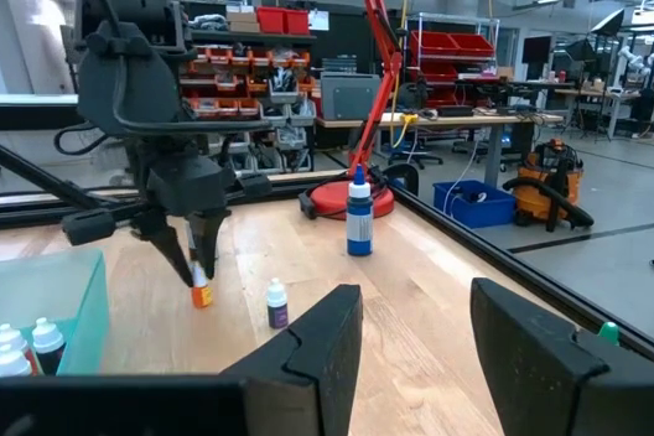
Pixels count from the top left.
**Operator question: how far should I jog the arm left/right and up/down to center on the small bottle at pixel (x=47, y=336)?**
267 mm left and 133 mm down.

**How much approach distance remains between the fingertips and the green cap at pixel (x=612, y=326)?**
Around 75 mm.

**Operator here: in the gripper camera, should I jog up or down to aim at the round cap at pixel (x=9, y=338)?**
Down.

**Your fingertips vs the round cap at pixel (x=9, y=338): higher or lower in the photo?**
Higher.

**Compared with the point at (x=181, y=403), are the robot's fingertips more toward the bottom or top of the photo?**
Top.

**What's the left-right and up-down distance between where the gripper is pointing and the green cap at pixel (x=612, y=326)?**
108 mm right and 64 mm down.

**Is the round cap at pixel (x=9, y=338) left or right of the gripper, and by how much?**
221 mm left.

